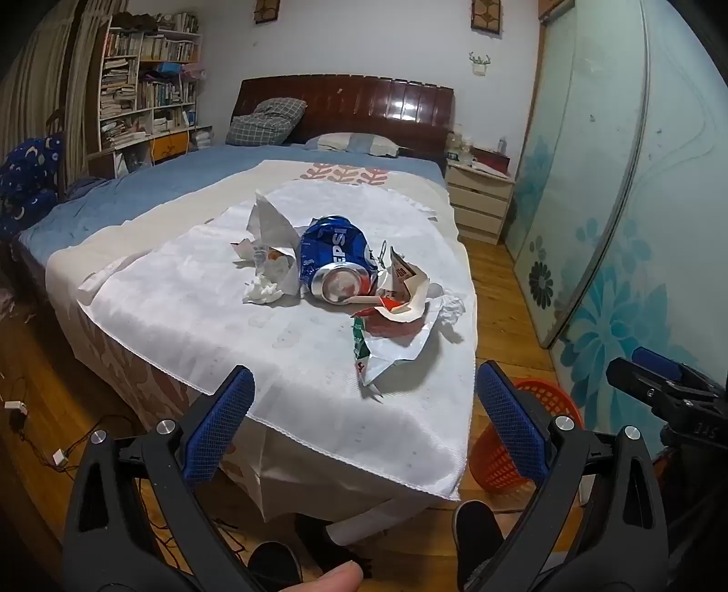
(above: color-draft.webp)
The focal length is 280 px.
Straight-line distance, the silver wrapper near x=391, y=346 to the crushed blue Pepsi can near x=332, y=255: 5.3 inches.
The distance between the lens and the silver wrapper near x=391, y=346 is 9.8 inches.
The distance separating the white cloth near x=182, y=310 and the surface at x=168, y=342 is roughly 1.8 inches.
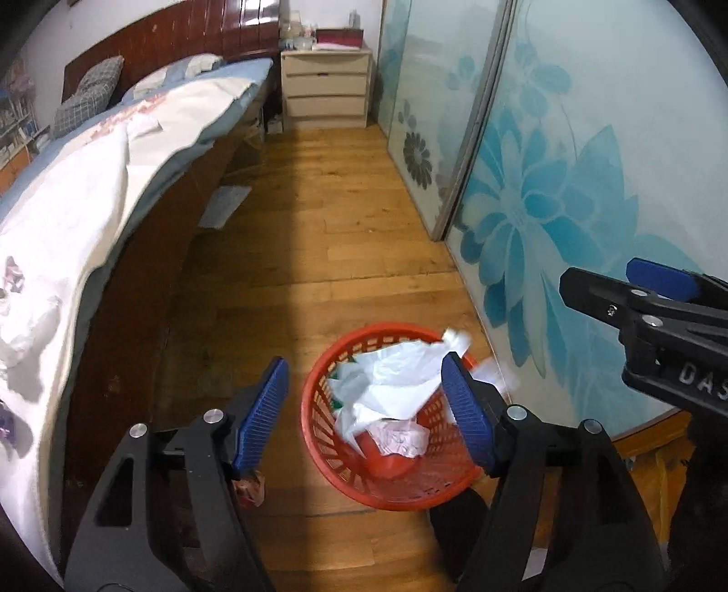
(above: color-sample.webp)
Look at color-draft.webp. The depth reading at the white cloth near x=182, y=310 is 10.4 inches.
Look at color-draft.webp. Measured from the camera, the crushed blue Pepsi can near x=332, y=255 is 12.8 inches away.
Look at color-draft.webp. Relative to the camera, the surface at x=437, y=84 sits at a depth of 63.1 inches.
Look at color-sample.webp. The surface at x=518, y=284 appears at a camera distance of 21.6 inches.
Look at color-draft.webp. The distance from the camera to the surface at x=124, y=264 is 13.1 inches.
